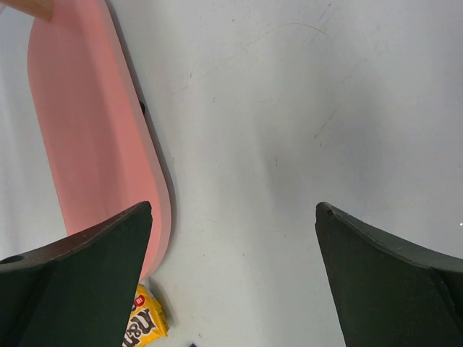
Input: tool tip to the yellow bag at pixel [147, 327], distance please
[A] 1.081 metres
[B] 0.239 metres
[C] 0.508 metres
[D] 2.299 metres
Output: B
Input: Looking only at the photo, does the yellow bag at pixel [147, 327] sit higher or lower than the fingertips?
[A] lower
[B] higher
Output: A
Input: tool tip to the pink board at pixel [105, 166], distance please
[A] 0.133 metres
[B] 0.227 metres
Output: B
